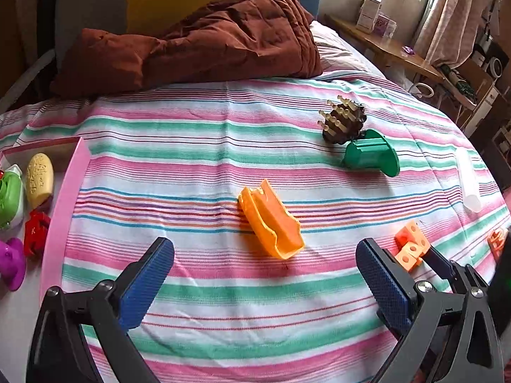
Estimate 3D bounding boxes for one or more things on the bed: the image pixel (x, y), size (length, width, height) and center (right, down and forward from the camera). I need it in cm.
- orange plastic toy: [278, 232], [6.5, 3.1, 2.2], [1.2, 2.5, 17.7] cm

